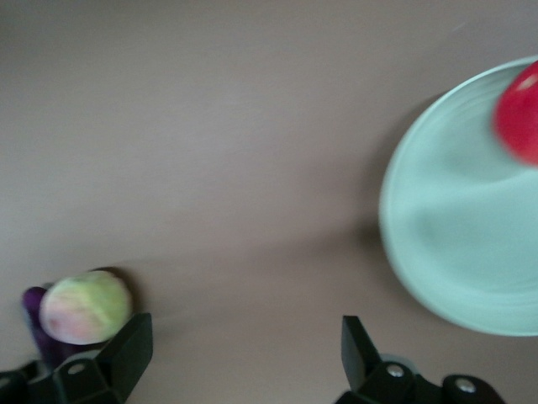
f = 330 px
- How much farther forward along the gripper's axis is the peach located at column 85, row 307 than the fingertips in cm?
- around 14.2 cm
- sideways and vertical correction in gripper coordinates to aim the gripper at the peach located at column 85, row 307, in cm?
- left 16.6 cm, down 5.7 cm
